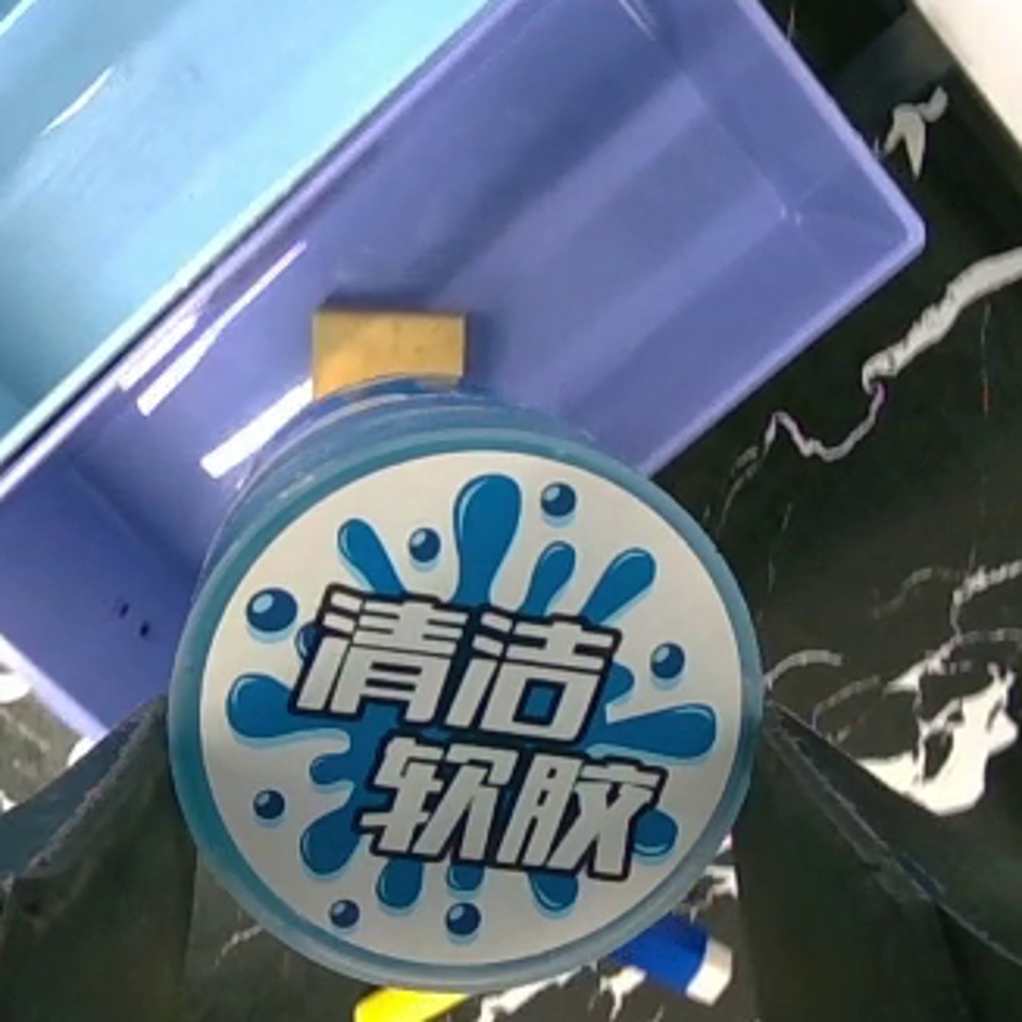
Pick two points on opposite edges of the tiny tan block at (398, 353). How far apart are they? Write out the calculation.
True size ≈ 3.2 cm
Endpoints: (314, 353), (464, 353)
Apparent size = 464 - 314 = 150 px
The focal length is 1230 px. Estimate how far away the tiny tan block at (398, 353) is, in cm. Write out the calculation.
Depth = focal length × true size / apparent size = 1230 × 3.2 / 150 = 26.2 cm
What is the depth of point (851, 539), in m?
0.289
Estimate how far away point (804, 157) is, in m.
0.220
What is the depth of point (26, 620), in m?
0.222
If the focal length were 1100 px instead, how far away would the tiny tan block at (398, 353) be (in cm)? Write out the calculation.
Depth = focal length × true size / apparent size = 1100 × 3.2 / 150 = 23.5 cm
